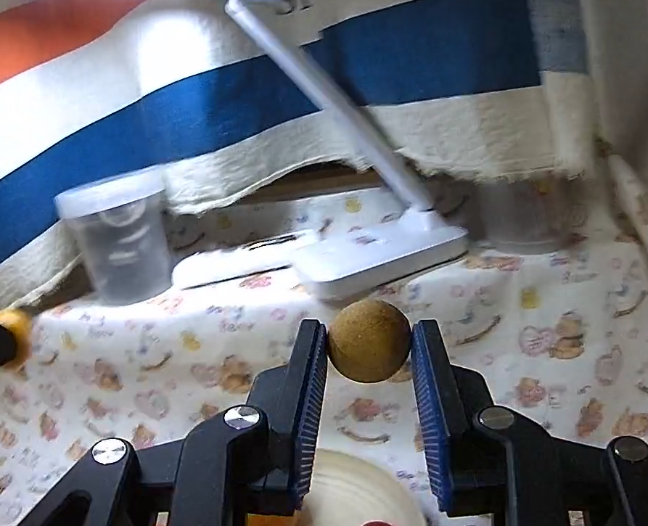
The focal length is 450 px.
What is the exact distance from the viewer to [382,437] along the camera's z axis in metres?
0.349

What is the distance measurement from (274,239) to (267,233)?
0.102 ft

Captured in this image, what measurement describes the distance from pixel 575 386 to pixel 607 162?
182 mm

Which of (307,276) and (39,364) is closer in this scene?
(307,276)

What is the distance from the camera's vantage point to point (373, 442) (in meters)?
0.349

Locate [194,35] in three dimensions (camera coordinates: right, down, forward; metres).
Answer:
(-0.108, -0.179, 0.313)

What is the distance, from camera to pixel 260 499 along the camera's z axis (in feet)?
0.225

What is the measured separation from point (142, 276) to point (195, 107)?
0.152m

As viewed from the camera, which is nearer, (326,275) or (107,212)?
(326,275)

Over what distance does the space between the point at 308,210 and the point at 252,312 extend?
132 mm

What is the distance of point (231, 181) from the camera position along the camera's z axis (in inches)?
14.24

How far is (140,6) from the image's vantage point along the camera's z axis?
0.308m

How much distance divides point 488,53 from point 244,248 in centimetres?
26.3

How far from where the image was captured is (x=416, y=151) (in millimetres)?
296

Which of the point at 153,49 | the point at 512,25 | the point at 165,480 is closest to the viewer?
the point at 165,480

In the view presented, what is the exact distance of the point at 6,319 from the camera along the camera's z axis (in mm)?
166

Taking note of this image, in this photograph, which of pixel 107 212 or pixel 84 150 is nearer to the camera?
pixel 107 212

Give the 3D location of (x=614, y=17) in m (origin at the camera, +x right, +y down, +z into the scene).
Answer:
(0.221, -0.186, 0.249)

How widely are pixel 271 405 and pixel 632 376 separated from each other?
0.345m

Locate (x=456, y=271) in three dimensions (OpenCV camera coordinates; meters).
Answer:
(0.097, 0.007, 0.317)

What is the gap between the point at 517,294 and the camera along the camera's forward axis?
0.309 meters

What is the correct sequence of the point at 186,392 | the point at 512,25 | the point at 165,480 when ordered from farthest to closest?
the point at 186,392, the point at 512,25, the point at 165,480

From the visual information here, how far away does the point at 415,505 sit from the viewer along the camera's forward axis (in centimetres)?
25.5
